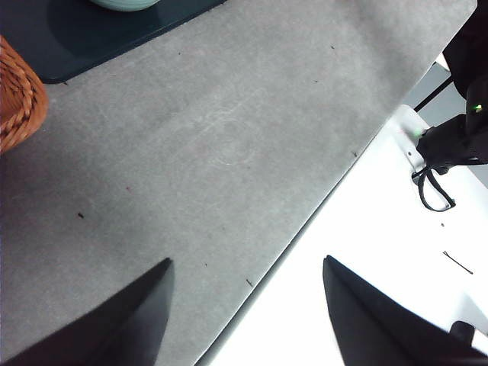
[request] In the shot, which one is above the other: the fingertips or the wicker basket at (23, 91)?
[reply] The wicker basket at (23, 91).
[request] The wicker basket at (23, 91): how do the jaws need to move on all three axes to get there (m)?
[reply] 0.154 meters left, then 0.047 meters up, then 0.137 meters forward.
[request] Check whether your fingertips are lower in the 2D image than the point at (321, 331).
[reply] No.
